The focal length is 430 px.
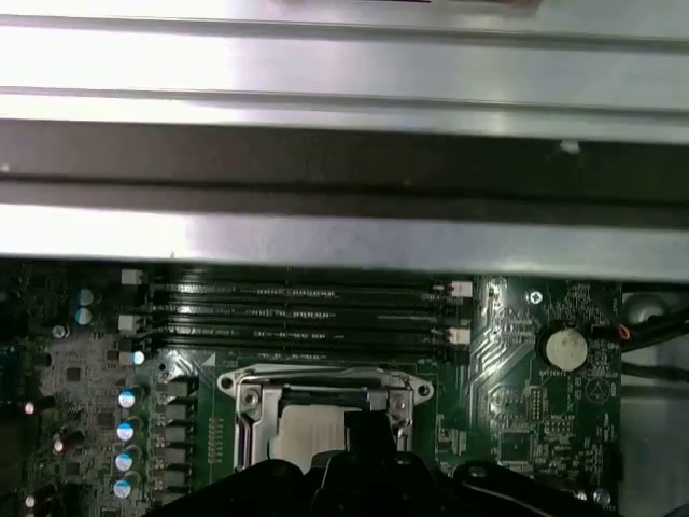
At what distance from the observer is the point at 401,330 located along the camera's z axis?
20.3 cm

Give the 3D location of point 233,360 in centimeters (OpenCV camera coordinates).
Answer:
(-5.2, 4.7, 20.4)

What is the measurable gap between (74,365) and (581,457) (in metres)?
0.249

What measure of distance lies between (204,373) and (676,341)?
24.3cm

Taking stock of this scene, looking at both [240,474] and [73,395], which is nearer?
[240,474]

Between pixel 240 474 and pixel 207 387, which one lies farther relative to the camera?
pixel 207 387

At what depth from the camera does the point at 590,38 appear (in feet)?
0.766

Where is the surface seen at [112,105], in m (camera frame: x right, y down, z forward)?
(-0.127, -0.087, 0.234)

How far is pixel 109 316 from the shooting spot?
0.204 meters

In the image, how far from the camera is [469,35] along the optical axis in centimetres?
23.4

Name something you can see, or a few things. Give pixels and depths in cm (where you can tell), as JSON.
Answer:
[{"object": "case wall", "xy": [345, 238]}, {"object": "round coin battery", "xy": [565, 347], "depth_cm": 19.9}, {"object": "cpu", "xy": [307, 436], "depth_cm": 19.6}]

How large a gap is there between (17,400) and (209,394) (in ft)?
0.302

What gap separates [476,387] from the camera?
20.5 centimetres

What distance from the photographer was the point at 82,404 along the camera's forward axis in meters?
0.203

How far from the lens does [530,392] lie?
0.205m

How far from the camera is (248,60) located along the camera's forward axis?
0.767 ft

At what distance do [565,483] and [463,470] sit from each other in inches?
5.18

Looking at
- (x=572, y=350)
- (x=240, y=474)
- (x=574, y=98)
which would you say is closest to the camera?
(x=240, y=474)
